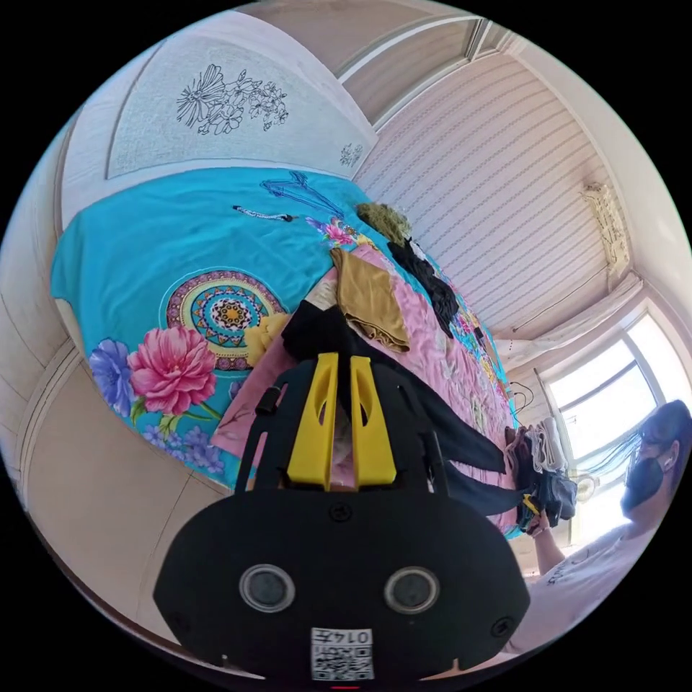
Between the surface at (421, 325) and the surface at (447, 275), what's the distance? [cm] 181.4 cm
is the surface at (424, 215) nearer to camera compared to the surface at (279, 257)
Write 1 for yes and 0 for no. 0
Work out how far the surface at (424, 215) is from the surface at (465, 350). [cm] 160.2 cm
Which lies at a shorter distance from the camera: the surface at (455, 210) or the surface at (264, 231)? the surface at (264, 231)
